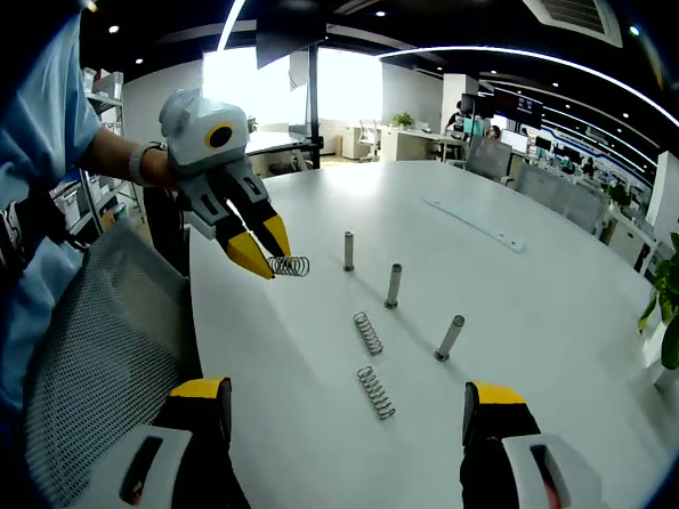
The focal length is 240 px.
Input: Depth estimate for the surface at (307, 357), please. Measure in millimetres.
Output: Approximately 232 mm.
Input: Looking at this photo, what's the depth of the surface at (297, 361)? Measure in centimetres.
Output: Approximately 22.7 cm.
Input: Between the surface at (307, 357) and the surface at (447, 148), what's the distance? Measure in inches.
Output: Approximately 169.8 in.
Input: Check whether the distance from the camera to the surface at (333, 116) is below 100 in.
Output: No.
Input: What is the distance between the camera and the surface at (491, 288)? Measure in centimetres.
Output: Approximately 31.8 cm.
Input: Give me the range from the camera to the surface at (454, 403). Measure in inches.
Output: Approximately 7.1 in.
